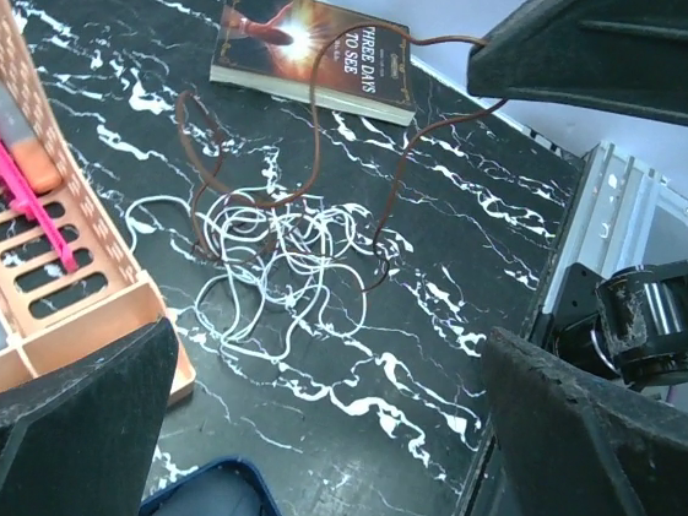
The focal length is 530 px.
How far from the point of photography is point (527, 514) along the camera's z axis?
0.376 ft

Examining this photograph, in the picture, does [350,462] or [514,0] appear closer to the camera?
[350,462]

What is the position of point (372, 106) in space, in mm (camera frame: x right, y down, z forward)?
(29, -155, 547)

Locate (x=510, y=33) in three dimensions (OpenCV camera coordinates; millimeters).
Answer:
(50, -67, 162)

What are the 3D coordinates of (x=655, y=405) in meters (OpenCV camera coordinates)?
(0.056, 0.026, 0.094)

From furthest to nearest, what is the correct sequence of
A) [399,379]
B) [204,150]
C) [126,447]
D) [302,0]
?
[302,0]
[204,150]
[399,379]
[126,447]

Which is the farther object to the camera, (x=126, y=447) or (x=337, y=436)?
(x=337, y=436)

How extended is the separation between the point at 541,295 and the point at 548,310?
0.65 inches

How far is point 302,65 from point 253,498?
1.341ft

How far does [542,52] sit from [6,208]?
41.1 cm

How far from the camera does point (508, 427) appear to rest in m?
0.127

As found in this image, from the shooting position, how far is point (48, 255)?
0.399m

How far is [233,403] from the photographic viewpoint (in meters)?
0.399

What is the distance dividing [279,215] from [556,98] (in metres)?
0.337

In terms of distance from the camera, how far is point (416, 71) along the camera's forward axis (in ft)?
2.010

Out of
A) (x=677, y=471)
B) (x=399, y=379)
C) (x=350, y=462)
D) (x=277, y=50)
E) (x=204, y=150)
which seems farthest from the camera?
(x=277, y=50)

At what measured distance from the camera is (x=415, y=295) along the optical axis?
486 mm

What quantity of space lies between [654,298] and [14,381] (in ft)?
1.426

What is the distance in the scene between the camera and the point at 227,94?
1.713 ft

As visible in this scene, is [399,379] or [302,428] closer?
[302,428]

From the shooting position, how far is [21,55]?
0.333m

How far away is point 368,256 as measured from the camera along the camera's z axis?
0.490 m

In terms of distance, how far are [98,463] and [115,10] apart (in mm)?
543
